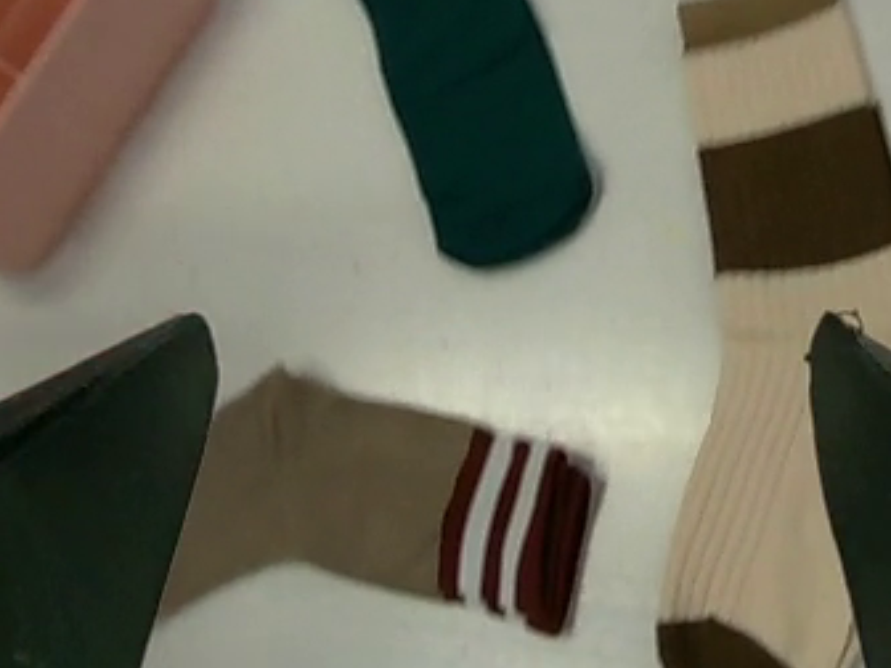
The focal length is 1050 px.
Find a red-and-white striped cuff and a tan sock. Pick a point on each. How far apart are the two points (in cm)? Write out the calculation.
Red-and-white striped cuff: at (518, 512), depth: about 45.7 cm
Tan sock: at (815, 234), depth: about 44.5 cm
Gap in the image plane: about 17.6 cm
Depth gap = 45.7 - 44.5 = 1.2 cm
Total distance = sqrt(gap in the image plane^2 + depth gap^2) = sqrt(17.6^2 + 1.2^2) = 17.6 cm
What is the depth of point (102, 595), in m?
0.114
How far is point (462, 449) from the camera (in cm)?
47.8
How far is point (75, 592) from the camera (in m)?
0.107
